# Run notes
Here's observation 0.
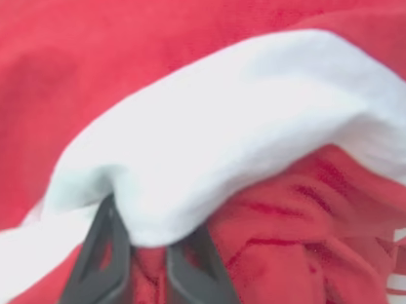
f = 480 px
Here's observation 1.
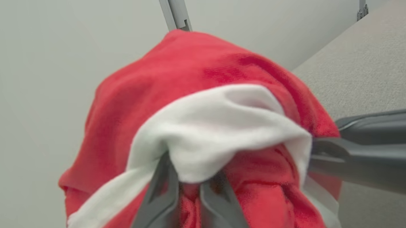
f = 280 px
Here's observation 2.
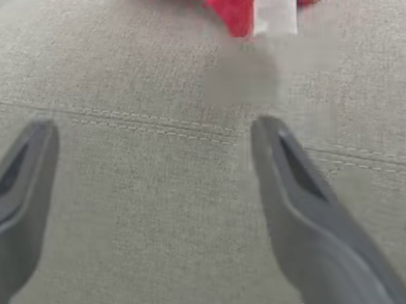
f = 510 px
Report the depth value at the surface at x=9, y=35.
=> 38.4 centimetres
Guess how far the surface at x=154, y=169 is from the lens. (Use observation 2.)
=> 30.6 centimetres
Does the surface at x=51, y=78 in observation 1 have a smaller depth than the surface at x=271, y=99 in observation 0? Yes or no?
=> No
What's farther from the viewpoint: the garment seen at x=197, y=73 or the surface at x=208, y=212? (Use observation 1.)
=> The garment seen at x=197, y=73
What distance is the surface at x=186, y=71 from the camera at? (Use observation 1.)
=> 10.6 centimetres
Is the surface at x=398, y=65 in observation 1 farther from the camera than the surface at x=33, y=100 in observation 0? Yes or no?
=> Yes
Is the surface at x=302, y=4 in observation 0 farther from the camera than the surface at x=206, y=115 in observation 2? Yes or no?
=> No
